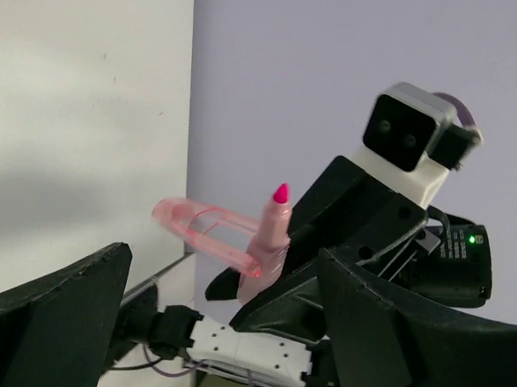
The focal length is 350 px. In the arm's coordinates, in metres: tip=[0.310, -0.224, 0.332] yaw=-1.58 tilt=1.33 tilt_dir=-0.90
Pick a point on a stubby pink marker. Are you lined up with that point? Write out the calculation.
Stubby pink marker: pixel (269, 244)
Spot straight below the gripper: left of the picture
Error right in the picture ~ 0.009 m
Error up in the picture ~ 0.003 m
Picture right, in the arm's axes = (cos(yaw), sin(yaw)) = (cos(-1.58), sin(-1.58)) = (-0.009, -1.000)
Picture up, in the arm's axes = (-sin(yaw), cos(yaw)) = (1.000, -0.009)
Move = error right * picture right + error up * picture up = 0.009 * (-0.009, -1.000) + 0.003 * (1.000, -0.009) = (0.003, -0.009) m
Target = tip + move = (0.310, -0.224) + (0.003, -0.009) = (0.313, -0.233) m
Length of the move = sqrt(0.003**2 + (-0.009)**2) = 0.009 m
Lined up (within 0.02 m)? 0.009 < 0.02, so yes
